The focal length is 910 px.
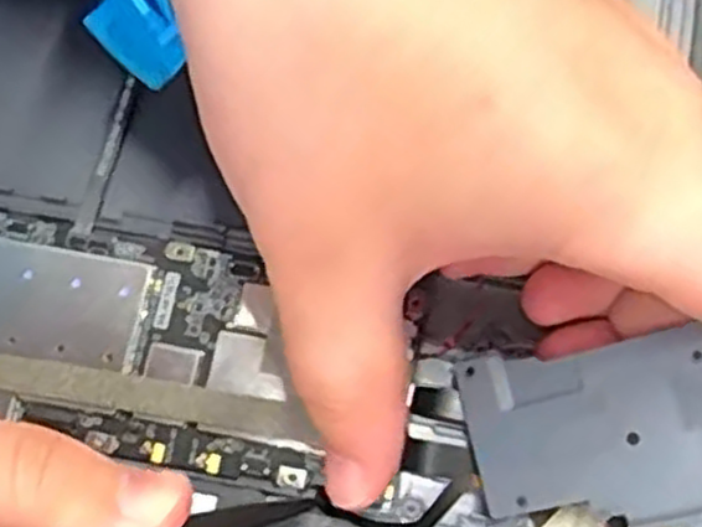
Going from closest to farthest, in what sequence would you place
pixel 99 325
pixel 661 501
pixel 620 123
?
pixel 620 123 < pixel 661 501 < pixel 99 325

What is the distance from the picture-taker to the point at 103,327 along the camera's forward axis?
0.613 ft

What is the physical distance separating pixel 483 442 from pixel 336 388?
3.7 centimetres

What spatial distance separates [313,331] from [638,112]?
0.06 meters

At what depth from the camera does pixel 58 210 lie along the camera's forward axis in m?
0.20

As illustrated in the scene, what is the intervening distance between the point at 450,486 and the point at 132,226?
0.09 metres

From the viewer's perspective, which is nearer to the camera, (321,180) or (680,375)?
(321,180)

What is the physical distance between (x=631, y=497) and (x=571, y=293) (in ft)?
0.13

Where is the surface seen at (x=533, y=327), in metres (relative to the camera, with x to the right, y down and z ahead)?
(0.037, 0.013, 0.182)

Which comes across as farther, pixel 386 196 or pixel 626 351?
pixel 626 351

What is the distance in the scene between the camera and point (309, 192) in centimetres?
13.4

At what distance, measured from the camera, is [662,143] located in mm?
129

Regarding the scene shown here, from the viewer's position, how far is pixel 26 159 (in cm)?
19.9

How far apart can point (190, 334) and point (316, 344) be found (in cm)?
4.6

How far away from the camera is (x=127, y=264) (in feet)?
0.62

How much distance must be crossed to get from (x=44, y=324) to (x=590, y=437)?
110 millimetres

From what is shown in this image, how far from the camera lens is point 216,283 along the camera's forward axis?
0.625 ft

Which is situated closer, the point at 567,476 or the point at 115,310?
the point at 567,476

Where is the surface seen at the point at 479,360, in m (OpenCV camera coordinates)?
(0.025, 0.019, 0.176)

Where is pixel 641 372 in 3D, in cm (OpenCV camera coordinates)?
(5.2, 1.9, 16.1)

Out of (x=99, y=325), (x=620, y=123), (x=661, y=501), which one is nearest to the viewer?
(x=620, y=123)

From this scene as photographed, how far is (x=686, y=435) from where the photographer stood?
15.6 centimetres

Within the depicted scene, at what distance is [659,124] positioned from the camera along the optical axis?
12.9 cm
